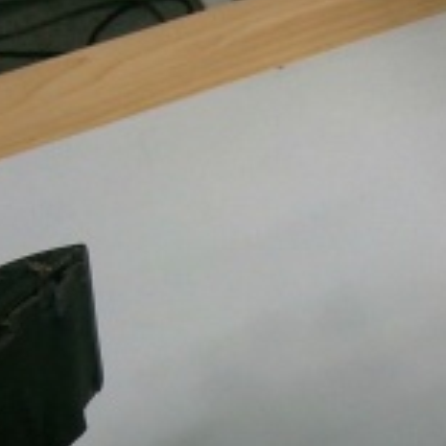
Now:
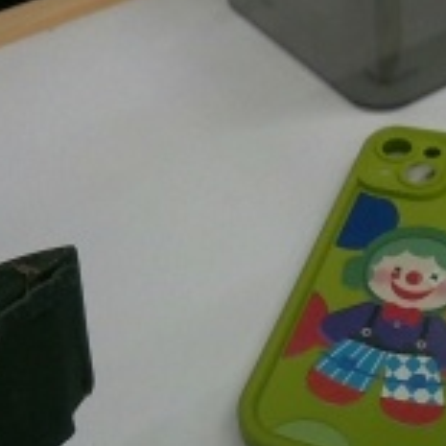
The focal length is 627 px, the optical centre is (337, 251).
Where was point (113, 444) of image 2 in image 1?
out of view
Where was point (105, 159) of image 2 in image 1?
[400, 335]
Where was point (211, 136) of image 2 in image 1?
out of view
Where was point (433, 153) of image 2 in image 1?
out of view
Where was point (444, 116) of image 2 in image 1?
out of view
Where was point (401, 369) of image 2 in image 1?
out of view
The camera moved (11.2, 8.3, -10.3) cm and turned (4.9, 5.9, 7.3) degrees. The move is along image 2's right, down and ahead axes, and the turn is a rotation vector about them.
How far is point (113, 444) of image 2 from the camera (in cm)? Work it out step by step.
Same point in image 1: out of view, so can't triangulate
Depth by eye ≈ 19.6 cm
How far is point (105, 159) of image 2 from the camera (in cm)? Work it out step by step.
Same point in image 1: (400, 335)
Lens distortion: small
Corrected for the turn = (400, 335) rotated by (-4.9, -5.9, -7.3) degrees = (349, 385)
Shift in x = 349 − 105 = 244 px
Pixels from centre = 349 − 337 = 12 px
Depth = (focal length × move right − pixels from centre × move ahead) ÷ shift = (627 × 11.2 − 12 × (-10.3)) ÷ 244 = (7022.4 − (-123.6)) ÷ 244 = 7146 ÷ 244 = 29.3 cm
